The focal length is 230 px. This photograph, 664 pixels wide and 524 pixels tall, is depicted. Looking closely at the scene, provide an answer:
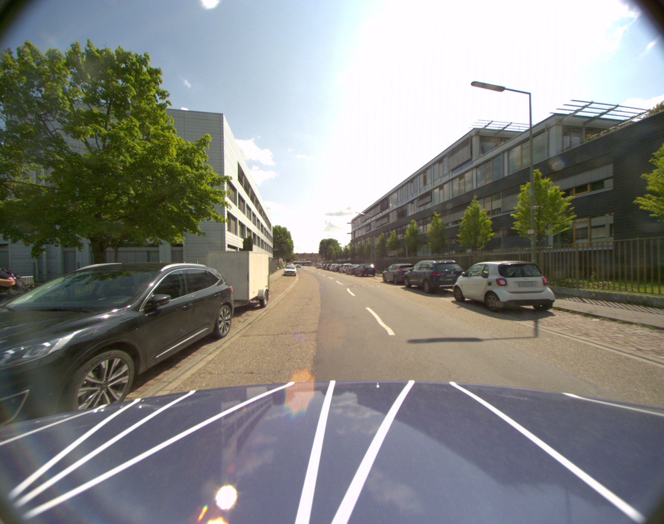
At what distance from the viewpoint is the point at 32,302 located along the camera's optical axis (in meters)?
3.09

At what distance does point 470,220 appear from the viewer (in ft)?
54.4

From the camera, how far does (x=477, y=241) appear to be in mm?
15952

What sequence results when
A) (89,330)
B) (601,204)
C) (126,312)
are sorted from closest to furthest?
(89,330), (126,312), (601,204)

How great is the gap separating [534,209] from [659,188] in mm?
2989

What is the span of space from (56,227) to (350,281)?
17.5 metres

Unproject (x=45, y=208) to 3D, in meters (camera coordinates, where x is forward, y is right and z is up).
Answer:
(6.45, -7.97, 1.55)

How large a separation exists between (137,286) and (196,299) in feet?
3.27

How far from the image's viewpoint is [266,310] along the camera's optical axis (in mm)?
8630

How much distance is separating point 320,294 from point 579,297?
10249 mm

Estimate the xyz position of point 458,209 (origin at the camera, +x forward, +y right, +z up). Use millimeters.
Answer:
(28802, 15416, 6740)

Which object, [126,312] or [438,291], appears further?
[438,291]

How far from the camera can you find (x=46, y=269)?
61.2 ft

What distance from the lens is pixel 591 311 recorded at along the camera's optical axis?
22.1 ft

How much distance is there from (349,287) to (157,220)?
1065 cm

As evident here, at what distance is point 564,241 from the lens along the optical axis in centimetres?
2349

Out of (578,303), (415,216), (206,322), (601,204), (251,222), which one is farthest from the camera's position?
(415,216)

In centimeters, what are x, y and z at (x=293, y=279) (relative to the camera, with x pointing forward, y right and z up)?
(2557, -435, -165)

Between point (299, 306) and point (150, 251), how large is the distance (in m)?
18.6

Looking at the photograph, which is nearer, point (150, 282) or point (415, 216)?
point (150, 282)

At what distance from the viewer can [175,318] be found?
3.50m

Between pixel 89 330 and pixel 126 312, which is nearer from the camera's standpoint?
pixel 89 330

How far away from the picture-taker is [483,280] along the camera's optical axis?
7448 millimetres
